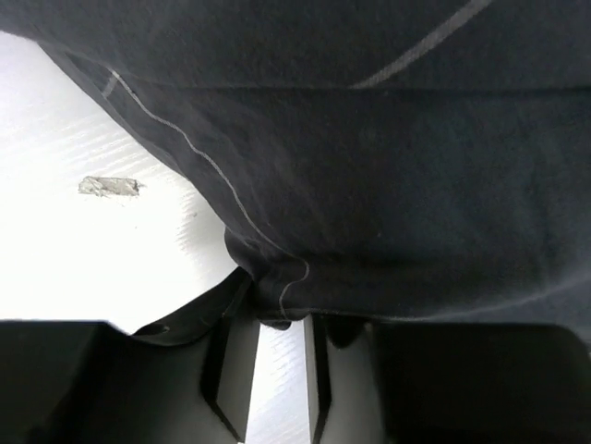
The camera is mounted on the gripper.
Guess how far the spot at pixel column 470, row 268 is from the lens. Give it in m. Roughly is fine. It's 0.08 m away.
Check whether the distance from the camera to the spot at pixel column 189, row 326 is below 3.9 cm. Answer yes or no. No.
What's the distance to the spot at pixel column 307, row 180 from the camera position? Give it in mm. Estimated at 82 mm.
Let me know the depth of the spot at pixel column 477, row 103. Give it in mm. Roughly 65 mm from the viewpoint.
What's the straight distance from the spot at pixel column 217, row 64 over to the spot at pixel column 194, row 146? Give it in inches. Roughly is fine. Straight line: 1 in.
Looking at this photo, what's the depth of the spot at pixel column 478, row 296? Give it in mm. 81 mm from the camera.
